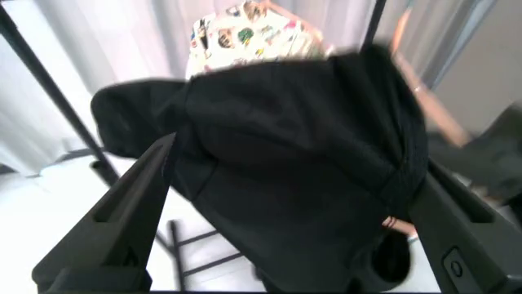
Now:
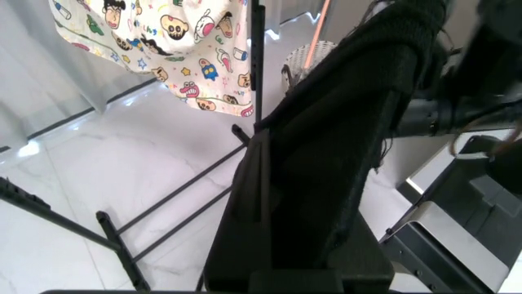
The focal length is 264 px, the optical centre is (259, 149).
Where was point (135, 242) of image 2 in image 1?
[190, 258]
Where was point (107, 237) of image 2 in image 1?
[172, 244]
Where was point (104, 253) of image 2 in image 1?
[164, 258]
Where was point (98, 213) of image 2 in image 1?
[170, 221]
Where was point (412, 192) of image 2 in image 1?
out of view
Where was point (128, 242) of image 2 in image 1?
[184, 256]
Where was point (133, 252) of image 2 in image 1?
[185, 267]
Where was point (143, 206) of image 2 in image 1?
[205, 227]
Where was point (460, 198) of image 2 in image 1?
out of view
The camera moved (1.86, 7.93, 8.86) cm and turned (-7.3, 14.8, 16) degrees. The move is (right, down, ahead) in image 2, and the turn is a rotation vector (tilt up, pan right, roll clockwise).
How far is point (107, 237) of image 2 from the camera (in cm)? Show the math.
Match in image 1: (172, 244)
Lens distortion: small
Corrected for the turn = (172, 244) rotated by (7.3, -14.8, -16) degrees = (123, 247)
Disparity in x = 123 − 107 = 16 px
Pixels from centre = 123 − 259 = -136 px
Depth = (focal length × move right − pixels from centre × move ahead) / disparity = (264 × 1.86 − (-136) × 8.86) / 16 = (491.04 − (-1204.96)) / 16 = 1696 / 16 = 106.0 cm
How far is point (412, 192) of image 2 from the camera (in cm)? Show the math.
Match in image 1: out of view, so can't triangulate
Depth ≈ 115.2 cm
